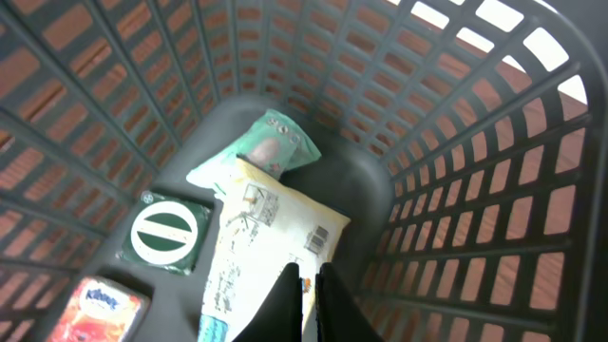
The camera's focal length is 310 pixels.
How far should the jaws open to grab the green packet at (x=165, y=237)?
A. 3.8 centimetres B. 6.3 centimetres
B

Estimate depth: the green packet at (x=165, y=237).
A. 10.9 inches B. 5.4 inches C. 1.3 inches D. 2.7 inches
A

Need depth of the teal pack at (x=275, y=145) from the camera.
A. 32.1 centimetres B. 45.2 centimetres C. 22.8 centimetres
A

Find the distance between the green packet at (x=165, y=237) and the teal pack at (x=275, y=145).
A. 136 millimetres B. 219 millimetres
A

